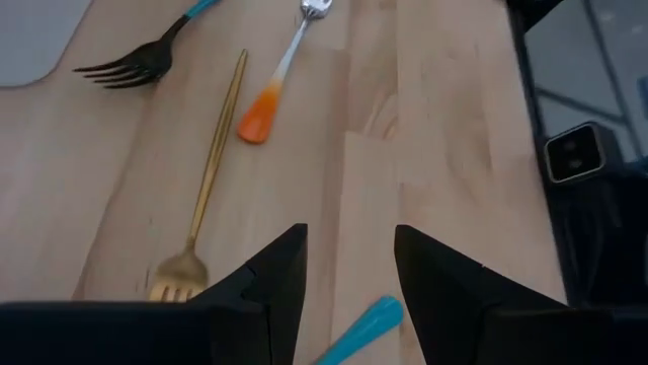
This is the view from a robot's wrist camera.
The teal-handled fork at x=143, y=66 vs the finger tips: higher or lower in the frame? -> Higher
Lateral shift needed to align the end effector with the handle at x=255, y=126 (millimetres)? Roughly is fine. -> Left: 60mm
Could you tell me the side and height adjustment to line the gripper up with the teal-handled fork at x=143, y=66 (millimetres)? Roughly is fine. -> Left: 134mm, then up: 56mm
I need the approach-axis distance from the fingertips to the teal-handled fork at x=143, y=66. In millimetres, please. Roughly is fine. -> 136mm
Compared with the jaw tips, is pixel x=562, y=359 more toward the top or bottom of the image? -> Bottom
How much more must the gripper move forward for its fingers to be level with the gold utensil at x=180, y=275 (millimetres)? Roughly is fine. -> 58mm
